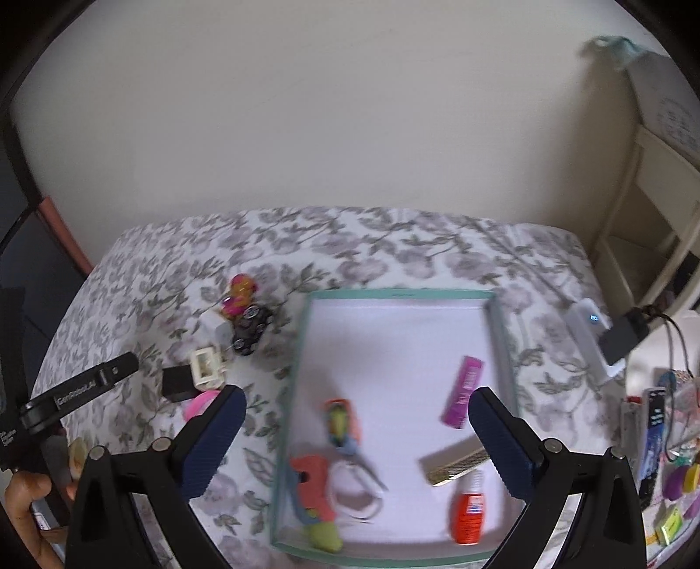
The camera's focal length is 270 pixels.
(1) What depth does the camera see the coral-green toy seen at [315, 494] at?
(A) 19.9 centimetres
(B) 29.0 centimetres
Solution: A
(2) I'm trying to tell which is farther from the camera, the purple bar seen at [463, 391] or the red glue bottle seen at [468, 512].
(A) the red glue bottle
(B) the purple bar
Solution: B
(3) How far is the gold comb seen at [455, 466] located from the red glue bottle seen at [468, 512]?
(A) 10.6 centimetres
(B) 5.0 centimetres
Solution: B
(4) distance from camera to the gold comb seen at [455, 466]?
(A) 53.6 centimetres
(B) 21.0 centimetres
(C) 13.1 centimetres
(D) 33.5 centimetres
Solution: B
